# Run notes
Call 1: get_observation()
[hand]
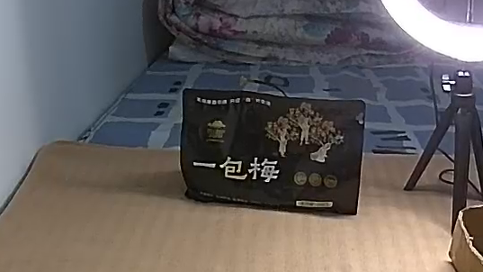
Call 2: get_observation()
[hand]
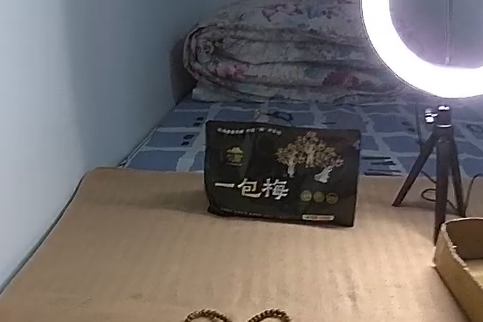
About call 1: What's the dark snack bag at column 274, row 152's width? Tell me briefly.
14.7 centimetres wide.
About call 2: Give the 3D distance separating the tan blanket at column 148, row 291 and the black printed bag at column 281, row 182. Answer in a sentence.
It's about 26.0 centimetres.
